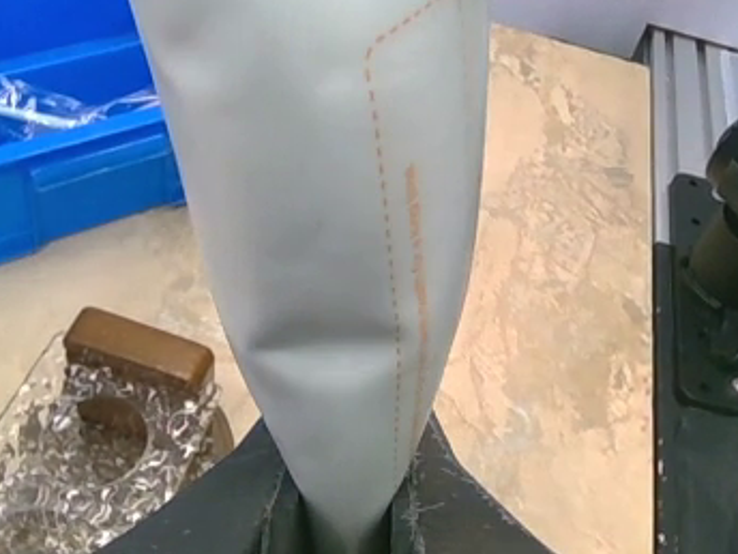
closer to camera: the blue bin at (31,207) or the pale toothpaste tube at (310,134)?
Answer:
the pale toothpaste tube
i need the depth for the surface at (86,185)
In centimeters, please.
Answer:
47.3 cm
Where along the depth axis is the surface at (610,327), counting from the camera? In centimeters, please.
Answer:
52.3 cm
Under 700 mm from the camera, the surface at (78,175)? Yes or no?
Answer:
yes
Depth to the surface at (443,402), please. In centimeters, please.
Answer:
47.2 cm
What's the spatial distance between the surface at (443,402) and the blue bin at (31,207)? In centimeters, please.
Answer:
25.1 cm
